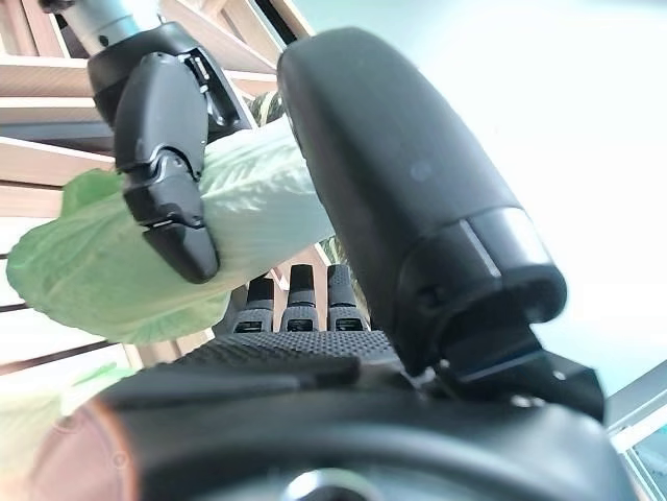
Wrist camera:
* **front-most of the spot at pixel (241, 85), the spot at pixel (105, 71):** The spot at pixel (105, 71)
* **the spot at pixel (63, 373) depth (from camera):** 373 millimeters
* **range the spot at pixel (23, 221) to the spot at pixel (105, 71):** 378 millimeters
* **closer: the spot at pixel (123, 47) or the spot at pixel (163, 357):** The spot at pixel (123, 47)
